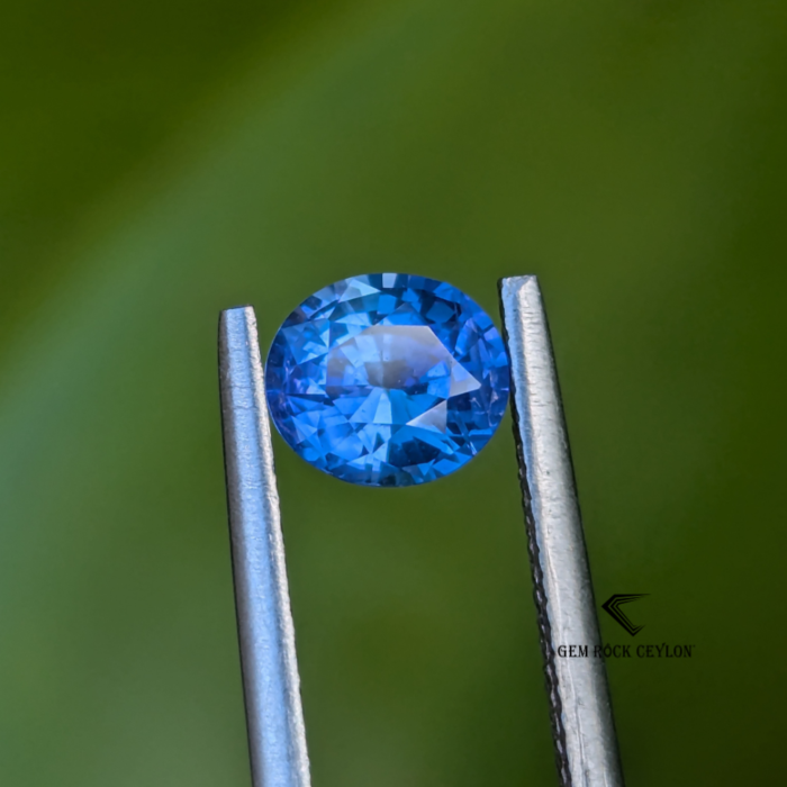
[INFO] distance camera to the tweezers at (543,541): 31 mm
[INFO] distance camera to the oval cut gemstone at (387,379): 30 mm
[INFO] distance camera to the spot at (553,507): 32 mm
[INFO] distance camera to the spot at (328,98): 40 mm
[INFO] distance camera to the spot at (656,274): 36 mm
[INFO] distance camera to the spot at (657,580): 34 mm
